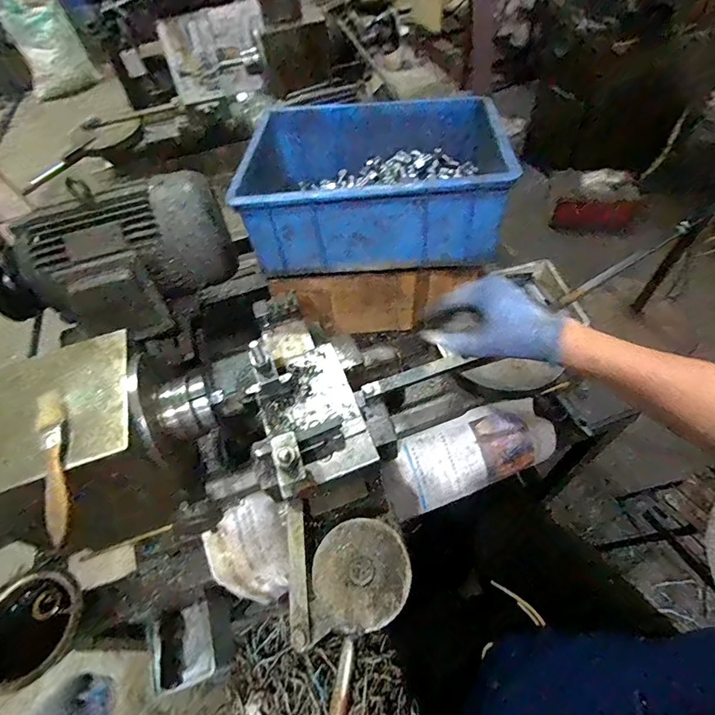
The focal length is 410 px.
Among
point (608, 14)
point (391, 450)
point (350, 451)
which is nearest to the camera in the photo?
point (350, 451)

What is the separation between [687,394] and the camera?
1.150ft

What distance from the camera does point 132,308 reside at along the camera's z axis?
2.076 ft

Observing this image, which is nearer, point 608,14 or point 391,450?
point 391,450

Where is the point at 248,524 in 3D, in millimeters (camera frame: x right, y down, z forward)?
(-158, 243, 594)

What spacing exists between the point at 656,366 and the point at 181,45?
2.84 m

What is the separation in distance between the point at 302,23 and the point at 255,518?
120.4cm

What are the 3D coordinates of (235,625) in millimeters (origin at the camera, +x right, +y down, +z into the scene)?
(-317, 696, 1059)

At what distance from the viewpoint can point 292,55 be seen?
111.2 cm

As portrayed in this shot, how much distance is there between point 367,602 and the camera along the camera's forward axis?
1.317 feet

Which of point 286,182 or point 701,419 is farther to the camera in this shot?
point 286,182

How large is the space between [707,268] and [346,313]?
146.2 cm

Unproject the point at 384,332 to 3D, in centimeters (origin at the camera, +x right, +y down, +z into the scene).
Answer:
(5.2, -4.9, 79.9)

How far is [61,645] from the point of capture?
0.49 m

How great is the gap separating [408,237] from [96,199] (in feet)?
1.62

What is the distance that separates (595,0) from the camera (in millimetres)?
1816

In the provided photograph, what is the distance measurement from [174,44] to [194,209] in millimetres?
2295

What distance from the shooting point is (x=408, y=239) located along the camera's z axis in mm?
615

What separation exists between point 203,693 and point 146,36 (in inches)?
114.26

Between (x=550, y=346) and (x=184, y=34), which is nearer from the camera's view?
(x=550, y=346)

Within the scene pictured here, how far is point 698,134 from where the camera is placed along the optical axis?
1828mm

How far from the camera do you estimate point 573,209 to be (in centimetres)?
221.2

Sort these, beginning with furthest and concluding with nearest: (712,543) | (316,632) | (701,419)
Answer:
(712,543), (316,632), (701,419)
